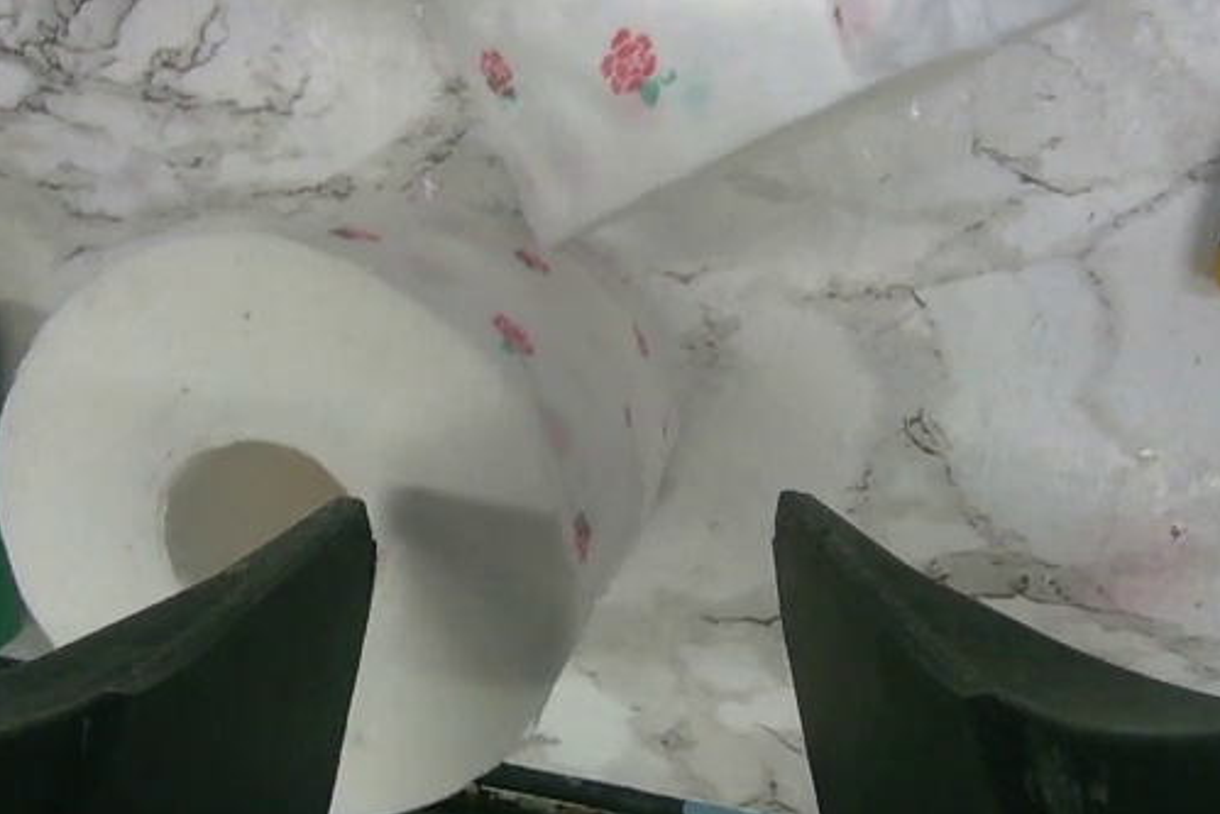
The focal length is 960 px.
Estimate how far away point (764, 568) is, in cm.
26.9
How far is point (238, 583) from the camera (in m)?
0.11
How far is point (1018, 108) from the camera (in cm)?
23.0
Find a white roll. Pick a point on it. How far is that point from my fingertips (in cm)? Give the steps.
Where the fingertips would meet: pixel (568, 521), depth: about 14.9 cm
White roll: pixel (446, 375), depth: about 15.1 cm
Forward = object depth - fingertip depth = 15.1 - 14.9 = 0.2 cm
Right of the fingertips: about -1.9 cm
Down from the fingertips: about -2.3 cm
Total distance = sqrt(forward^2 + right^2 + down^2) = sqrt(0.2^2 + (-1.9)^2 + (-2.3)^2) = 3.0 cm
